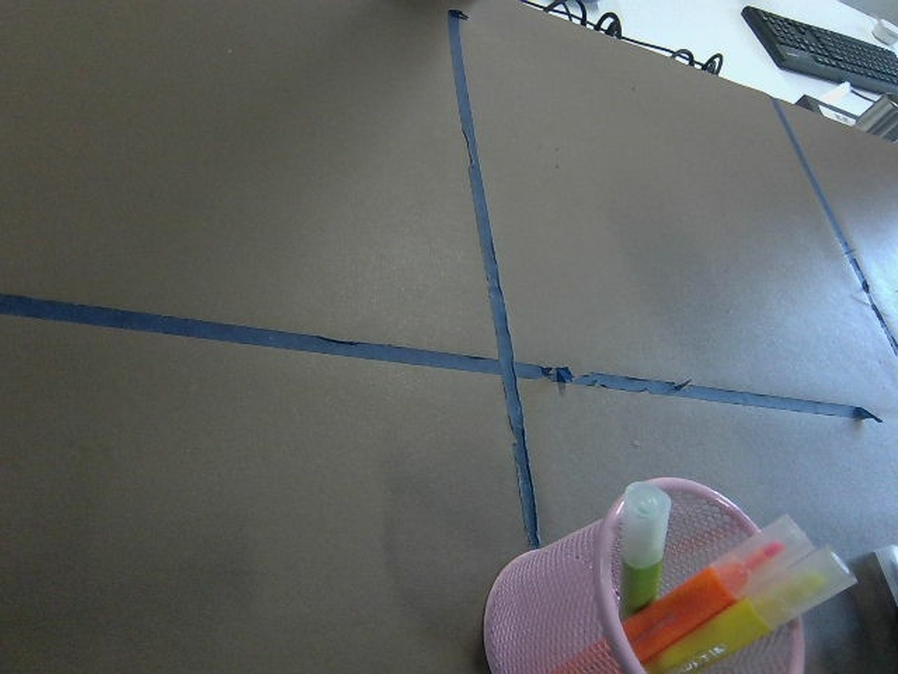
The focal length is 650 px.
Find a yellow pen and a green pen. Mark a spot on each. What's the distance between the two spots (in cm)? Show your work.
Yellow pen: pixel (821, 575), depth ≈ 23.7 cm
Green pen: pixel (647, 504), depth ≈ 22.1 cm
Gap across the image ≈ 7.4 cm
Depth gap = 23.7 - 22.1 = 1.6 cm
Straight-line distance = sqrt(gap across the image^2 + depth gap^2) = sqrt(7.4^2 + 1.6^2) = 7.6 cm
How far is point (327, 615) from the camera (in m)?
0.273
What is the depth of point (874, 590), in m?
0.407
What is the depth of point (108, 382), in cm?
28.6
